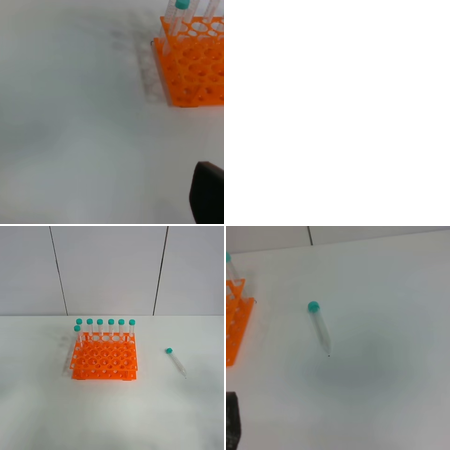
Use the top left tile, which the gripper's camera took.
By how much, and which way, is the rack seen at (193, 65) off to the side of the gripper? Reply in plain English. The left/right gap between the gripper fingers and the rack seen at (193, 65) measures 19.5 cm right.
What's the range from the camera to the rack seen at (193, 65)? Reply in plain English. The camera is separated from the rack seen at (193, 65) by 48.0 cm.
